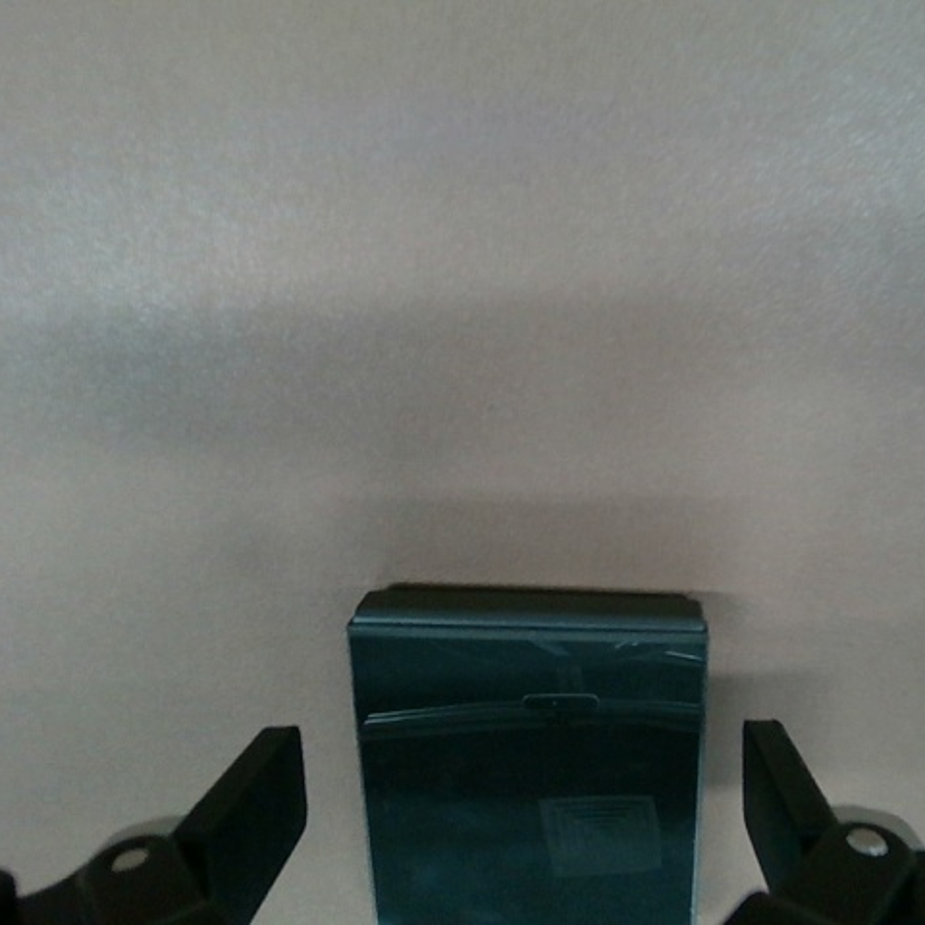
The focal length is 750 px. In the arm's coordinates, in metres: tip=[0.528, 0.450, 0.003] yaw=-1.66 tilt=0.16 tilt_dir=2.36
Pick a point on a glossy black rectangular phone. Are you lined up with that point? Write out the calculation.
Glossy black rectangular phone: pixel (528, 762)
Spot straight below the gripper: (524, 736)
Error right in the image ≈ 0.005 m
Error up in the image ≈ 0.005 m (as if seen from straight overhead; perspective puts the point's pixel below the landing spot)
Image right, in the arm's axes = (cos(yaw), sin(yaw)) = (cos(-1.66), sin(-1.66)) = (-0.089, -0.996)
Image up, in the arm's axes = (-sin(yaw), cos(yaw)) = (0.996, -0.089)
Move = error right · image right + error up · image up = 0.005 · (-0.089, -0.996) + 0.005 · (0.996, -0.089) = (0.005, -0.005) m
Target = tip + move = (0.528, 0.450) + (0.005, -0.005) = (0.533, 0.445) m
Distance to move = √(0.005² + (-0.005)²) = 0.007 m
Lined up (within 0.02 m)? 0.007 < 0.02, so yes
